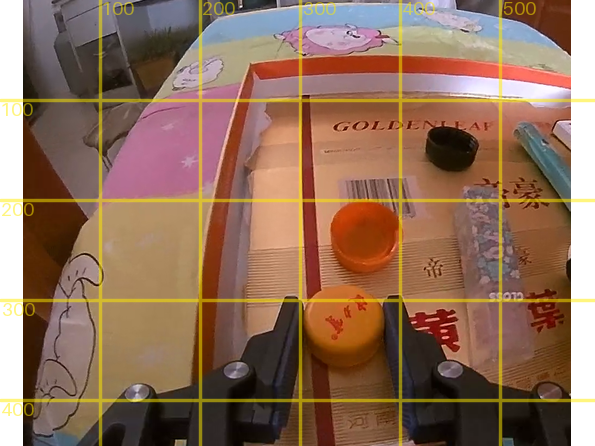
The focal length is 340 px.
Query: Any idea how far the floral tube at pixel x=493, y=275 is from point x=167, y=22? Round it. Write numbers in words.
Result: two hundred two centimetres
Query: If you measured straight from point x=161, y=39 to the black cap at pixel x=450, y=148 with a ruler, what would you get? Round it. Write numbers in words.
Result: one hundred ninety-four centimetres
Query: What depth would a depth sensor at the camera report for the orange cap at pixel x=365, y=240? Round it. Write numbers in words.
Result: thirteen centimetres
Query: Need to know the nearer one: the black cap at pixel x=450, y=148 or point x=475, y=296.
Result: point x=475, y=296
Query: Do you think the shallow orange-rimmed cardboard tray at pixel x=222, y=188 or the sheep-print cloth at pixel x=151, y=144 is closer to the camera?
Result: the shallow orange-rimmed cardboard tray
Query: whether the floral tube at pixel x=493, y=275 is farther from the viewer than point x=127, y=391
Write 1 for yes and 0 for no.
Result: 1
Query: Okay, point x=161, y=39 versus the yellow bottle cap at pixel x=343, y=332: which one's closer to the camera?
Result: the yellow bottle cap at pixel x=343, y=332
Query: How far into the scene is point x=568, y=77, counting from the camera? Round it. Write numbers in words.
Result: twenty centimetres
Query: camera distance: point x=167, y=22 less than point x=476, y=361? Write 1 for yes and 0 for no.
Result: 0
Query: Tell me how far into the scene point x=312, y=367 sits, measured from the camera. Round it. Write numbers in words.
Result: twelve centimetres
